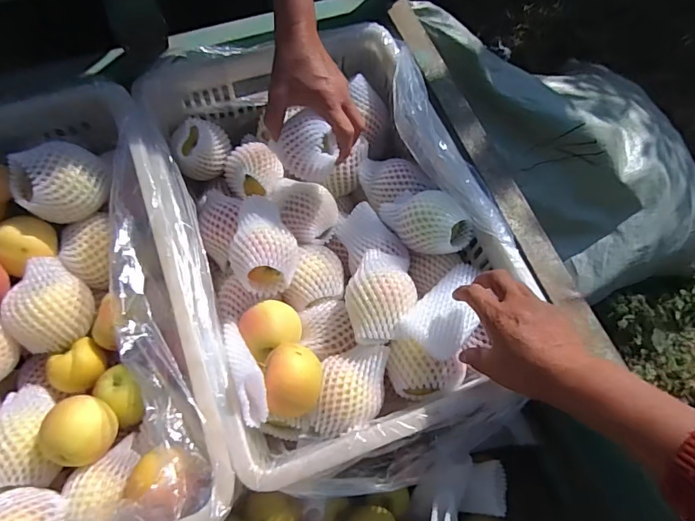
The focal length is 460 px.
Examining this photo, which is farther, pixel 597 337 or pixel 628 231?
pixel 628 231

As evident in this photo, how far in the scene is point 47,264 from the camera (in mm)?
526

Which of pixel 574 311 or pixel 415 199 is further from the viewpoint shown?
pixel 415 199

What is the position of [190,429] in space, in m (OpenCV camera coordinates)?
(-0.143, 0.154, 0.421)

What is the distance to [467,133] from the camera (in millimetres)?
603

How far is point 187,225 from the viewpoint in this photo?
522 millimetres

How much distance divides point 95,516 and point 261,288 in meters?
0.271

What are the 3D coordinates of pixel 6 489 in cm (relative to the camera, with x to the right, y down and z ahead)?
(-33.6, 22.6, 45.6)

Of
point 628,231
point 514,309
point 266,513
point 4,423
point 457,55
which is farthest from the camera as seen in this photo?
point 628,231

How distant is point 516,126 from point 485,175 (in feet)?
1.331

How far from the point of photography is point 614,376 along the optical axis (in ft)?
1.204

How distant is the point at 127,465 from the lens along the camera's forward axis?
0.474 meters

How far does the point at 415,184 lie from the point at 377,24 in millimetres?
244

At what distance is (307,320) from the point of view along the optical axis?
560 mm

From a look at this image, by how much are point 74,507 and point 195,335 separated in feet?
0.661

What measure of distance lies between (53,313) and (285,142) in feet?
1.044

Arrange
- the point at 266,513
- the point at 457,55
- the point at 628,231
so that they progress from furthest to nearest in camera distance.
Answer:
the point at 628,231
the point at 457,55
the point at 266,513

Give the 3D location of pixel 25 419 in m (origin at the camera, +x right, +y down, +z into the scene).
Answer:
(-0.336, 0.166, 0.482)

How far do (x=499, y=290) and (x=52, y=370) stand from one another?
497mm

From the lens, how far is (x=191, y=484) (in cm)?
39.1

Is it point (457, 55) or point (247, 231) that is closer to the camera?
point (247, 231)

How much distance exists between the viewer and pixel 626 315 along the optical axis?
43.86 inches

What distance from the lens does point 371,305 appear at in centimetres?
50.7
